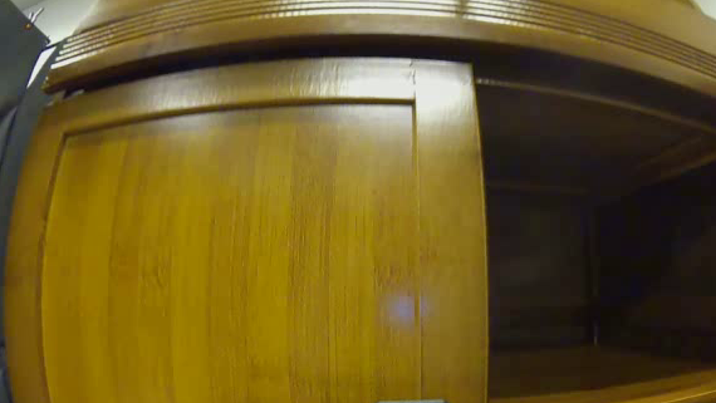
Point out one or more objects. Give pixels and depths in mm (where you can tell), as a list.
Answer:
- wooden shoe cabinet (412,10): 189 mm
- bare inner shelf (627,398)

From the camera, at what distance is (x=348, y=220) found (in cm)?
16.9

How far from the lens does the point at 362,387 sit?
0.15 meters

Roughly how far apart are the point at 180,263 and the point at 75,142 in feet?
0.37

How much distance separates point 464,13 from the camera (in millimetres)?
189

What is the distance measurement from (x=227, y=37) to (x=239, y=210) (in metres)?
0.11

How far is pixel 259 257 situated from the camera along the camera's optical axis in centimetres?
16.6

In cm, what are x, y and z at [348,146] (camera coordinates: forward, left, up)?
(17.9, 0.4, 2.8)

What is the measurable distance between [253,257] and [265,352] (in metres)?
0.05

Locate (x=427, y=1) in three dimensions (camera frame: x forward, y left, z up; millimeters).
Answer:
(191, -33, 125)

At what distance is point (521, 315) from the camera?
18.43 inches

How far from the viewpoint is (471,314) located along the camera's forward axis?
15.0cm

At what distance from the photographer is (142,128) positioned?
0.622ft

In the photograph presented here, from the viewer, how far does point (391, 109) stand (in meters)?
0.18
